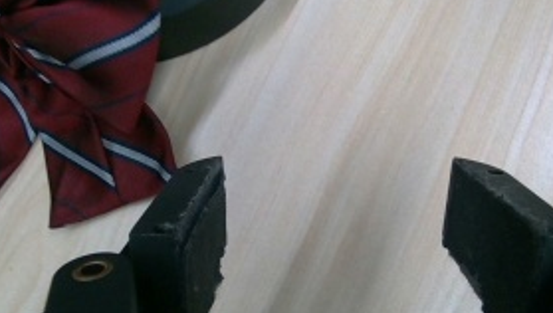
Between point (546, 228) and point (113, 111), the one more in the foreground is point (546, 228).
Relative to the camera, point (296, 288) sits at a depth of 0.170 m.
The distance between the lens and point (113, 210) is 0.188 m.
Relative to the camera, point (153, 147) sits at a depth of 0.181 m.
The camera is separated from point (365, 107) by 0.181 m.
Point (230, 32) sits 0.197 m from the camera.
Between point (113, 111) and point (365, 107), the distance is 0.100 m.
